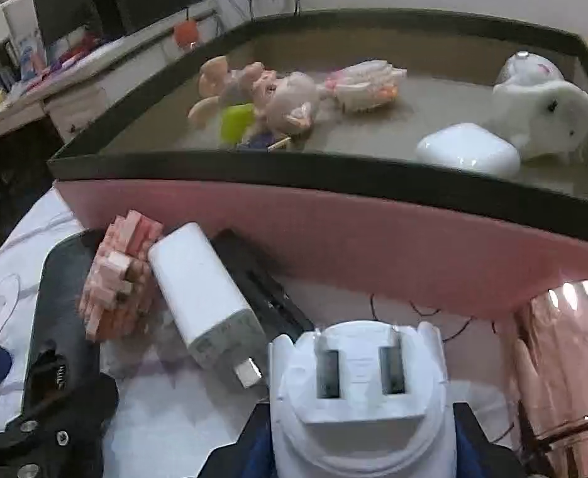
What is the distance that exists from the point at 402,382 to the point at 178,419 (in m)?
0.088

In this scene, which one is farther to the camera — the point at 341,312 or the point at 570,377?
the point at 341,312

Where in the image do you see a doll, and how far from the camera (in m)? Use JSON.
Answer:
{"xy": [266, 94], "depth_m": 0.212}

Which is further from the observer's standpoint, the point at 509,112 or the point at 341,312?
the point at 509,112

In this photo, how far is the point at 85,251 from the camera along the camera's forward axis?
193 mm

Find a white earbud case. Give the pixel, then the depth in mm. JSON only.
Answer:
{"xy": [468, 148], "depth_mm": 161}

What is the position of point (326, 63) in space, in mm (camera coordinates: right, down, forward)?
(22, -156, 317)

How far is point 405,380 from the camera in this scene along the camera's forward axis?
0.072m

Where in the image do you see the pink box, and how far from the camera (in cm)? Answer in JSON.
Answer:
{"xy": [367, 258], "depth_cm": 12.7}

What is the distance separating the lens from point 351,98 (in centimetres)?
22.7

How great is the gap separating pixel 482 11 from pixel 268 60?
83.5 cm

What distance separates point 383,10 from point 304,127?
14.9cm

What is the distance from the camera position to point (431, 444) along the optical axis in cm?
7.7

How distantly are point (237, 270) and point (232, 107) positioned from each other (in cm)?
12.8

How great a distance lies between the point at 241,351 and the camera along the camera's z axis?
11.5 centimetres

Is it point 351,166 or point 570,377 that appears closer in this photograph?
point 570,377

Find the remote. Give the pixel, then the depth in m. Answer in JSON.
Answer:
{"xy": [65, 321], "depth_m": 0.157}

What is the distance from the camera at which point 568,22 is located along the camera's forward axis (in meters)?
0.715

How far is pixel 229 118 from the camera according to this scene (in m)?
0.229

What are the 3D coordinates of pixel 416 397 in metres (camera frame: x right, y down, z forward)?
(0.024, 0.031, 0.069)

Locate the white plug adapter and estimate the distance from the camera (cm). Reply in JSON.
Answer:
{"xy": [361, 421], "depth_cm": 6.8}

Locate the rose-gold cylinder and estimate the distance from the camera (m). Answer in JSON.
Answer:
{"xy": [587, 377], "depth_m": 0.066}

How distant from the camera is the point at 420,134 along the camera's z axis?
21.3 cm
